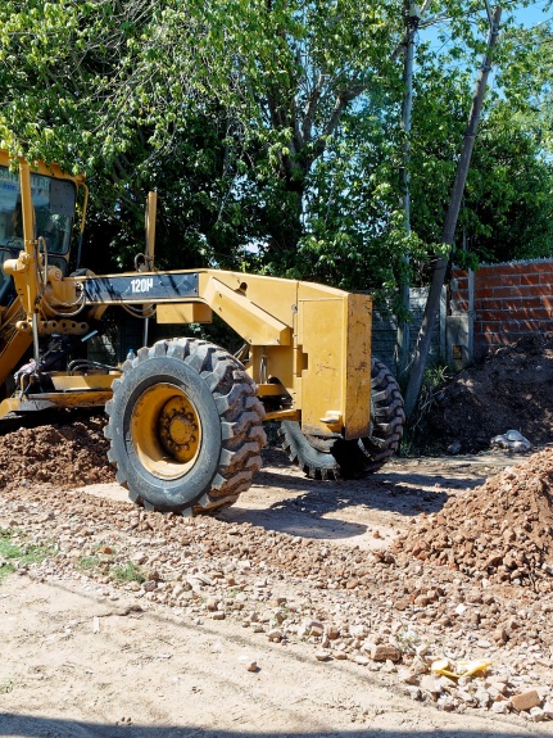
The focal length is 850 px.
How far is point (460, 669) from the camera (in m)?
3.859
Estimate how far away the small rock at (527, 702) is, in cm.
353.3
